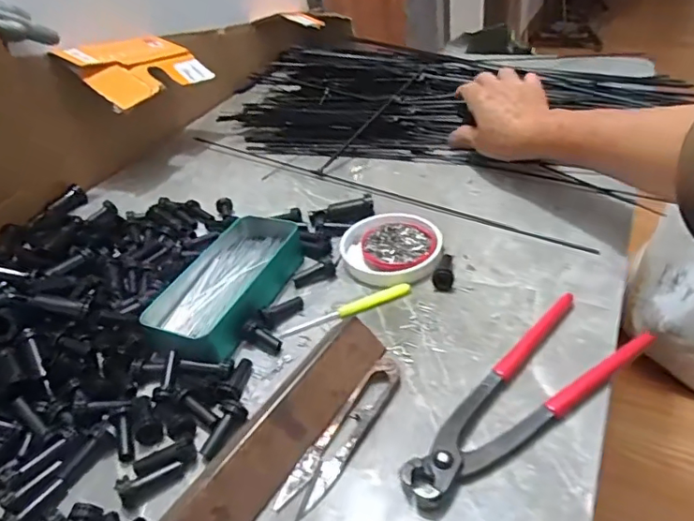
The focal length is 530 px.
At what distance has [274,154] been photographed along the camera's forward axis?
68.2 cm

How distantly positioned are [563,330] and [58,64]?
0.603m

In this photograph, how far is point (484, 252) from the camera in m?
0.465

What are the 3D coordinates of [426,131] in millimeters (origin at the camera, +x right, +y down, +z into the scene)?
(97, -156, 638)

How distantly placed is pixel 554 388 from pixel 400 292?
14.0 centimetres

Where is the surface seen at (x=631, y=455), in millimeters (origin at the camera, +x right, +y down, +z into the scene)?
(608, 417, 1122)

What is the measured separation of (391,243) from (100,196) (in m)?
0.393

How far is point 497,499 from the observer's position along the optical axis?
0.964 feet

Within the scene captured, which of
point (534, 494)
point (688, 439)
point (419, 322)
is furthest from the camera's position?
point (688, 439)

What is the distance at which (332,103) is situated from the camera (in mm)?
716

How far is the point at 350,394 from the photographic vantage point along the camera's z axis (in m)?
0.356

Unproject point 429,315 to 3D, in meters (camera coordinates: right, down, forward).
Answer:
(0.065, 0.043, 0.413)

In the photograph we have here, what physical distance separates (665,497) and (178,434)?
1.088 m

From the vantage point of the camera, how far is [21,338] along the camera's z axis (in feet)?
1.311

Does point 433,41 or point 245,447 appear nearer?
point 245,447

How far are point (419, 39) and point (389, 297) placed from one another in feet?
4.835

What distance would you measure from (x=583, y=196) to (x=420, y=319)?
9.19 inches

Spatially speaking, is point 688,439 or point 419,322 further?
point 688,439

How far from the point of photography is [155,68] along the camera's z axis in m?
0.649

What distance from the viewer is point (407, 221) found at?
49.6cm

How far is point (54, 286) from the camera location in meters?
0.454

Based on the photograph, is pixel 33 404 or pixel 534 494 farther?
pixel 33 404

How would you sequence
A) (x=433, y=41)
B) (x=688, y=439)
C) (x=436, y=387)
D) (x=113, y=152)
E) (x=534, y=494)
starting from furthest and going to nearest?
1. (x=433, y=41)
2. (x=688, y=439)
3. (x=113, y=152)
4. (x=436, y=387)
5. (x=534, y=494)
